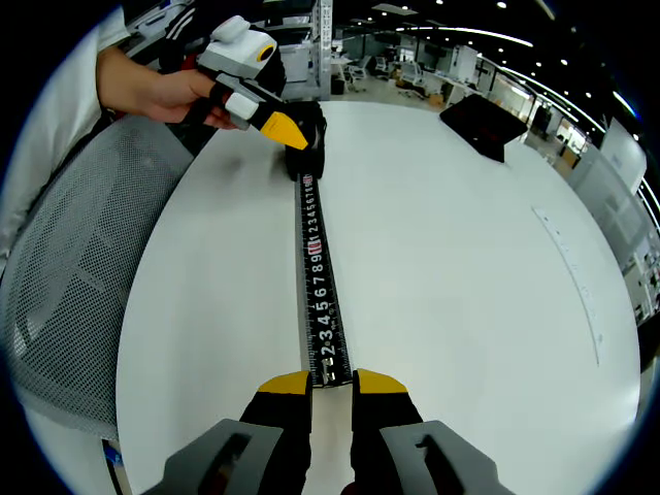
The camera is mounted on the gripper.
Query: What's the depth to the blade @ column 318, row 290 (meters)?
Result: approx. 0.151 m
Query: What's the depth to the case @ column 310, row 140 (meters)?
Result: approx. 0.208 m
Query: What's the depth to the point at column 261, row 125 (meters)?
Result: approx. 0.175 m
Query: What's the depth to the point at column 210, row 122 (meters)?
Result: approx. 0.201 m
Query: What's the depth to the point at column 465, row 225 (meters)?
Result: approx. 0.213 m
